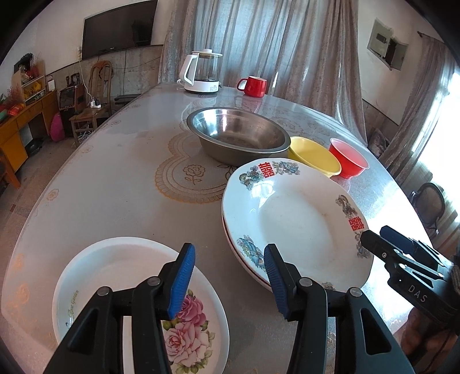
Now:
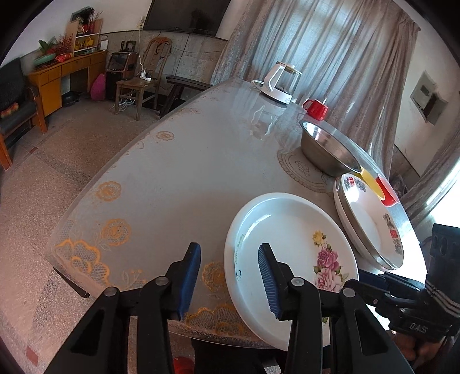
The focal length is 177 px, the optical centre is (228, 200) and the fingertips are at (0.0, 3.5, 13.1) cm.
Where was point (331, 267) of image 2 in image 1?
[194, 321]
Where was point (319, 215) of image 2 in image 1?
[155, 253]
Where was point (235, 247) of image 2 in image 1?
[64, 304]
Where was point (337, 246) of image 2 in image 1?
[198, 294]
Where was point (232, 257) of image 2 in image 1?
[55, 314]
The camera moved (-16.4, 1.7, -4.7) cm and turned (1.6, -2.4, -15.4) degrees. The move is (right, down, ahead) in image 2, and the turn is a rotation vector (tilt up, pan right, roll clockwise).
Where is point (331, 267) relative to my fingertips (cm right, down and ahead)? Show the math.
Match in image 1: (194, 321)
Lens distortion: too large to triangulate
Depth by eye ≈ 16.0 cm
Right of the camera ≈ 11.2 cm
Down from the camera ≈ 7.3 cm
Offset = (right, down, depth) − fingertips = (11.2, 7.3, 16.0) − (0.0, 3.5, 13.1) = (11.2, 3.8, 2.9) cm
Between the fingers? no
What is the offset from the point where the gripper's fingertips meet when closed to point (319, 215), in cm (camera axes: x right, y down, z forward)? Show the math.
Match in image 1: (155, 253)
Lens distortion: too large to triangulate
Depth by eye ≈ 18.2 cm
Right of the camera ≈ 10.4 cm
Down from the camera ≈ 1.7 cm
Offset = (right, down, depth) − fingertips = (10.4, 1.7, 18.2) − (0.0, 3.5, 13.1) = (10.4, -1.8, 5.1) cm
Between the fingers? no
